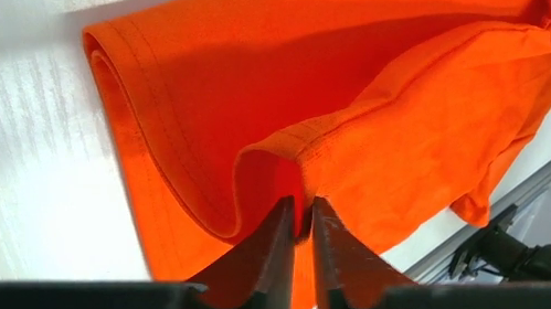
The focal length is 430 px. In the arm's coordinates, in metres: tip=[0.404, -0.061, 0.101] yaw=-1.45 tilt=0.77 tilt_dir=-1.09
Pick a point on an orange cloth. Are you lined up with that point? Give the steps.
Orange cloth: at (207, 80)
Spot straight below the gripper: (270, 182)
Gap right in the picture: about 0.009 m (as if seen from straight overhead; perspective puts the point's pixel left of the landing spot)
Gap up in the picture: about 0.019 m
Picture right, in the arm's axes = (cos(yaw), sin(yaw)) = (cos(-1.45), sin(-1.45)) = (0.121, -0.993)
Picture up, in the arm's axes = (-sin(yaw), cos(yaw)) = (0.993, 0.121)
Move = gap right * picture right + gap up * picture up = 0.009 * (0.121, -0.993) + 0.019 * (0.993, 0.121) = (0.020, -0.007) m
Goal = tip + move = (0.404, -0.061) + (0.020, -0.007) = (0.424, -0.068) m
Length of the move = sqrt(0.020^2 + (-0.007)^2) = 0.021 m
Lined up (within 0.02 m)? 0.021 >= 0.02, so no
